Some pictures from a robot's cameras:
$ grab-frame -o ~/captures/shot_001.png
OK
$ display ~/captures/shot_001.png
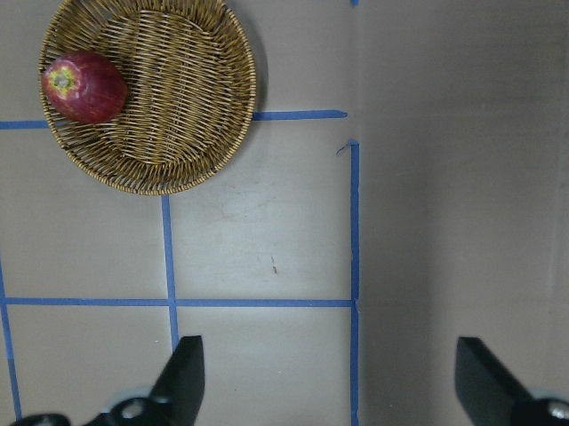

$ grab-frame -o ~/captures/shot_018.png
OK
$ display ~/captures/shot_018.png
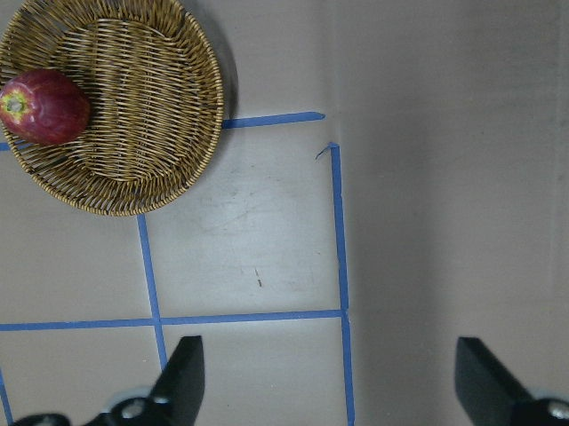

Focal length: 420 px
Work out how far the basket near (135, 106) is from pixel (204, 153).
9.9 cm
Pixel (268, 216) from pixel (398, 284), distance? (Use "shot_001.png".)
17.8 cm
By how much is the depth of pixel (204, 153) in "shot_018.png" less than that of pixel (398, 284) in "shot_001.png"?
7.2 cm
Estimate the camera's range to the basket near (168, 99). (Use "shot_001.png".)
48.4 cm
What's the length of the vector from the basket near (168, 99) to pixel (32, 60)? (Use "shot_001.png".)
17.0 cm
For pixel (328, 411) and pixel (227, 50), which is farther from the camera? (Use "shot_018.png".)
pixel (328, 411)
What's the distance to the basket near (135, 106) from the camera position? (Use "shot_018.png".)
45.5 cm
